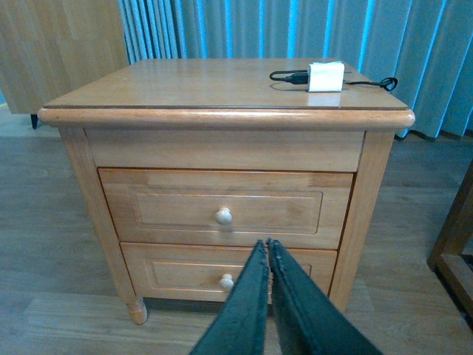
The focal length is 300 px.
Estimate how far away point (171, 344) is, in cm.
61.1
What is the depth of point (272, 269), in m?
0.08
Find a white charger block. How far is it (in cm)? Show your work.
Location: (326, 75)
Edges: (309, 76), (343, 76)
Apparent span = 343 − 309 = 34 px
Physical span ≈ 4.9 cm
Distance = focal length × physical span / apparent span = 300 × 4.9 / 34 = 43.2 cm
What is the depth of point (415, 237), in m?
0.87
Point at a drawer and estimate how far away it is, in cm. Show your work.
Location: (158, 206)
Edges: (109, 206), (345, 211)
Apparent span = √((345 − 109)² + (211 − 206)²) = 236 px
Physical span ≈ 36.4 cm
Distance = focal length × physical span / apparent span = 300 × 36.4 / 236 = 46.3 cm
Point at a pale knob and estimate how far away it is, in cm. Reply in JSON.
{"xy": [222, 216], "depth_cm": 43.8}
